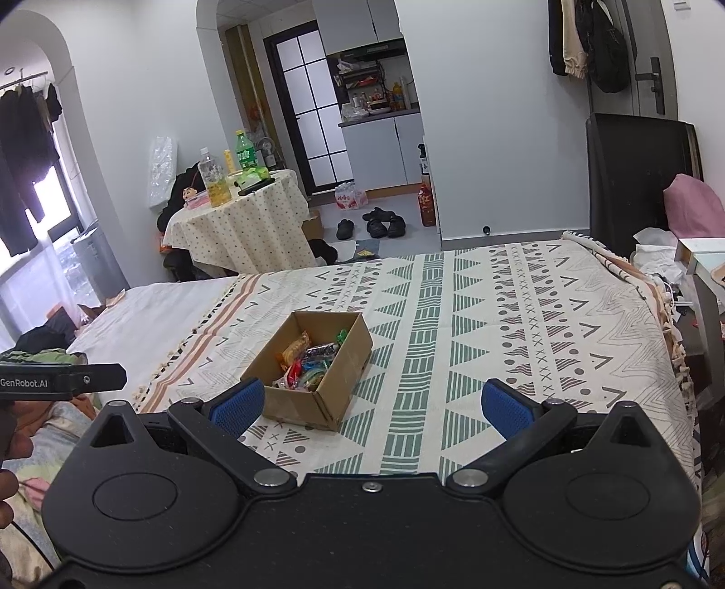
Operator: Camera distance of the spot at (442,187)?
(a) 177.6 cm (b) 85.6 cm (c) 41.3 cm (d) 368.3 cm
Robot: a
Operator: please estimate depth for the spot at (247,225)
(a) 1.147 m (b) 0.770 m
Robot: a
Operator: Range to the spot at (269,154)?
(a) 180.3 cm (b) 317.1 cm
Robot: b
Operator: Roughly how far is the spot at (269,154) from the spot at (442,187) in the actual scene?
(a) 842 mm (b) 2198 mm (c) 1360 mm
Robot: b
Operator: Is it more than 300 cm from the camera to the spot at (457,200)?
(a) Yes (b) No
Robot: b
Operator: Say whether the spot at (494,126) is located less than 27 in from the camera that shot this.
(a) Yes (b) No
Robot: b
